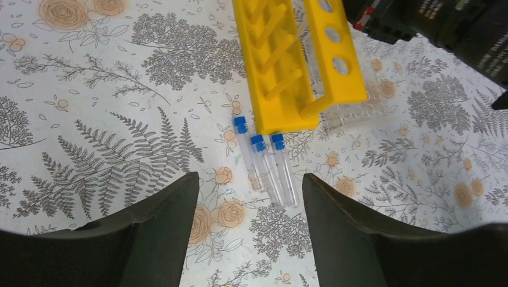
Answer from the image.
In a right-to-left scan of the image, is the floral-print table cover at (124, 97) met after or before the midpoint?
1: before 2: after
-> 2
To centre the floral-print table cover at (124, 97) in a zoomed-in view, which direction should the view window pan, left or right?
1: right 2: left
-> 2
